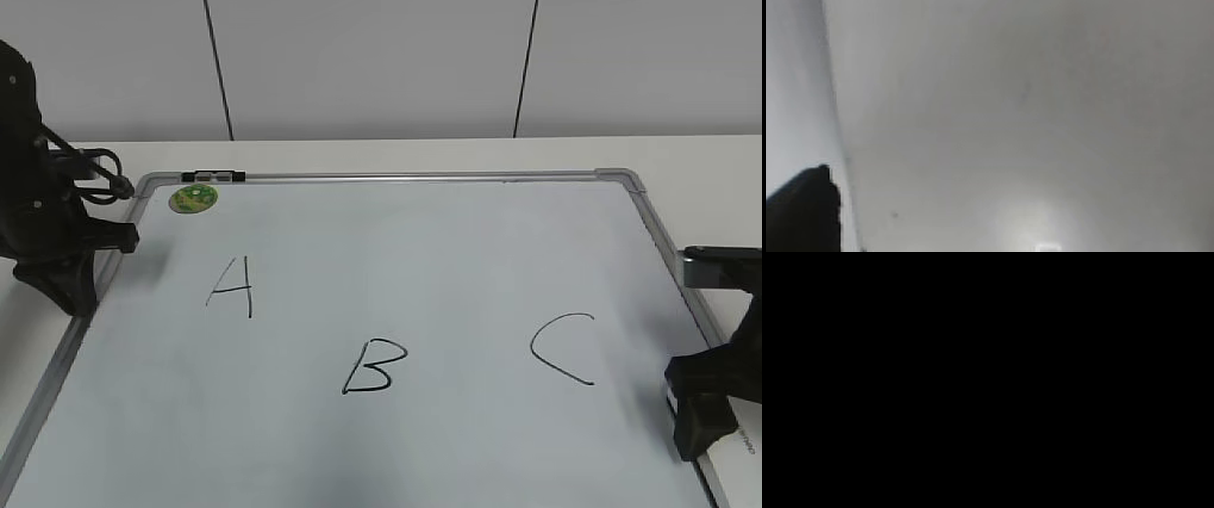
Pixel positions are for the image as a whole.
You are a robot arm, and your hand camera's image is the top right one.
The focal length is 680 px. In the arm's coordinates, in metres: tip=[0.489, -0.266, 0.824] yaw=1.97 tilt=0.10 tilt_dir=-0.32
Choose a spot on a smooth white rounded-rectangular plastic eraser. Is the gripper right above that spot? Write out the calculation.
Smooth white rounded-rectangular plastic eraser: at (1040, 134)
Where the gripper would land: (1036, 208)
Offset right in the picture: about 0.000 m
Offset up in the picture: about 0.022 m
Picture right, in the arm's axes = (cos(yaw), sin(yaw)) = (cos(1.97), sin(1.97)) = (-0.389, 0.921)
Picture up, in the arm's axes = (-sin(yaw), cos(yaw)) = (-0.921, -0.389)
Move = offset right * picture right + offset up * picture up = 0.000 * (-0.389, 0.921) + 0.022 * (-0.921, -0.389) = (-0.020, -0.009) m
New position = tip + move = (0.489, -0.266) + (-0.020, -0.009) = (0.469, -0.275) m
Length of the move = sqrt((-0.020)^2 + (-0.009)^2) = 0.022 m
Lined up (within 0.02 m)? 0.022 >= 0.02, so no
